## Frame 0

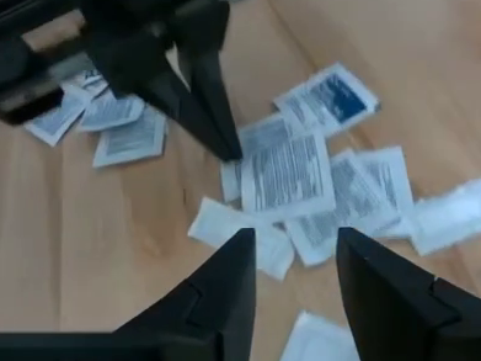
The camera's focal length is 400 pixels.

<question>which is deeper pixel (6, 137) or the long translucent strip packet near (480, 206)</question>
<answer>Pixel (6, 137) sits farther back.</answer>
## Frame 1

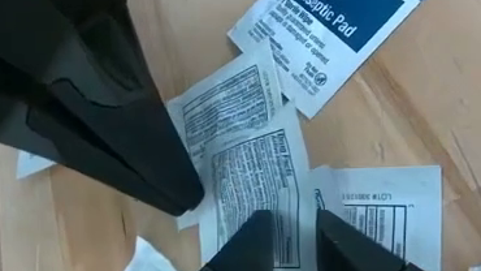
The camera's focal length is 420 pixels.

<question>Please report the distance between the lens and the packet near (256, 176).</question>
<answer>The depth is 12.9 centimeters.</answer>
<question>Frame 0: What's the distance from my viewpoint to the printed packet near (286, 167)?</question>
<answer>It's about 22.1 centimeters away.</answer>
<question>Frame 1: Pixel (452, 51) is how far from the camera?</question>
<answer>It's roughly 10.6 centimeters from the lens.</answer>
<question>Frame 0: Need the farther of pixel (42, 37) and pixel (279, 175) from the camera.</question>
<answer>Pixel (42, 37).</answer>
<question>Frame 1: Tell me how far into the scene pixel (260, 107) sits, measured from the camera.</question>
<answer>I'd say 13.6 centimeters.</answer>
